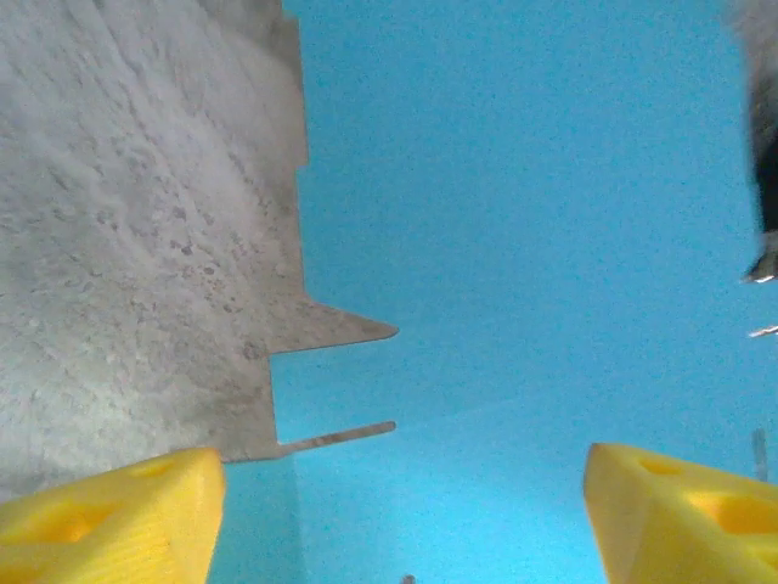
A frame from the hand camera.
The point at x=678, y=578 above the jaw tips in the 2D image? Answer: No.
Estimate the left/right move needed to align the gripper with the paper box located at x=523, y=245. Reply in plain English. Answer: Measured left/right from the fingertips, the paper box located at x=523, y=245 sits 5.3 cm right.
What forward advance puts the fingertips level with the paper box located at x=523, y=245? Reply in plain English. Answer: For the fingertips to be even with the paper box located at x=523, y=245, the arm must advance 12.7 cm.
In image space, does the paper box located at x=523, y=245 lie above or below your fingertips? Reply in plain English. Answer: In the picture, the paper box located at x=523, y=245 is above the fingertips.
